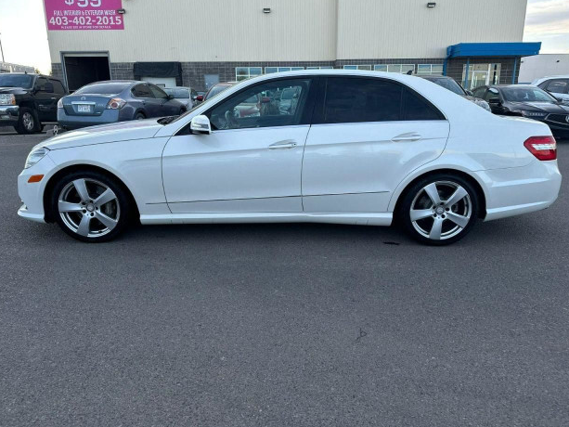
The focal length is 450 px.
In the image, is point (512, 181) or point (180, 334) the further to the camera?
point (512, 181)

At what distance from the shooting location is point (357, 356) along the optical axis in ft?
8.63

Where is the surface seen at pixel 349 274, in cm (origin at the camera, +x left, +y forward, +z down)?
(-54, 374, 51)

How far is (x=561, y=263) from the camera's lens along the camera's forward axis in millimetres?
3941

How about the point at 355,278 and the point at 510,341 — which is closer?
the point at 510,341

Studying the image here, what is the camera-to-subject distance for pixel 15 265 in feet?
12.7

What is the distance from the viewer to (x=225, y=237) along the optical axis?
15.1ft

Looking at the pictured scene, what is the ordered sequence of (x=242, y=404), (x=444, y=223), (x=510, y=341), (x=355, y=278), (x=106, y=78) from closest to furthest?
(x=242, y=404) → (x=510, y=341) → (x=355, y=278) → (x=444, y=223) → (x=106, y=78)

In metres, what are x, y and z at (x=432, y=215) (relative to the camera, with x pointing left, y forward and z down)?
(-1.41, 4.27, 0.02)

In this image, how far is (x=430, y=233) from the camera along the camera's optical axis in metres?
4.28

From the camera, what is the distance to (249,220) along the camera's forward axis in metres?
4.29

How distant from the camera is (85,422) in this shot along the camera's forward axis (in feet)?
6.96

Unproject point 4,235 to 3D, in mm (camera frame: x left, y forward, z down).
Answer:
(2901, 4635, 226)

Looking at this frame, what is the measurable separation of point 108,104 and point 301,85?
665 centimetres

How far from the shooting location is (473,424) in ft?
6.94

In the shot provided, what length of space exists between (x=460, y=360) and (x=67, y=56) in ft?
101

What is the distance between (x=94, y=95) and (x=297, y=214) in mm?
7349

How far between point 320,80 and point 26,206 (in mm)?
3094

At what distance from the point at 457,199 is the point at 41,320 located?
357cm

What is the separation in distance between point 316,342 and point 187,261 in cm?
167

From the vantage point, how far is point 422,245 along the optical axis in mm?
4359

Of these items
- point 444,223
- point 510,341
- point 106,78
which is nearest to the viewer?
point 510,341

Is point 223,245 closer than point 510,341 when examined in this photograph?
No
